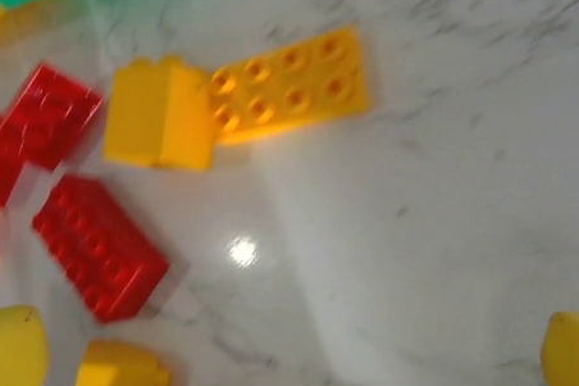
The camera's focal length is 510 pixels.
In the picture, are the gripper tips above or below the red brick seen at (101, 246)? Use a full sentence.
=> In the picture, the gripper tips are below the red brick seen at (101, 246).
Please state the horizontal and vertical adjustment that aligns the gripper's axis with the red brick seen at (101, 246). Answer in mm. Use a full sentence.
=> It's 80 mm left and 53 mm down in the gripper's frame.
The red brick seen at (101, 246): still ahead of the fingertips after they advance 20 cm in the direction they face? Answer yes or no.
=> no
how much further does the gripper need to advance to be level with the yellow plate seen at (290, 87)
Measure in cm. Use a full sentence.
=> For the fingertips to be even with the yellow plate seen at (290, 87), the arm must advance 11.4 cm.
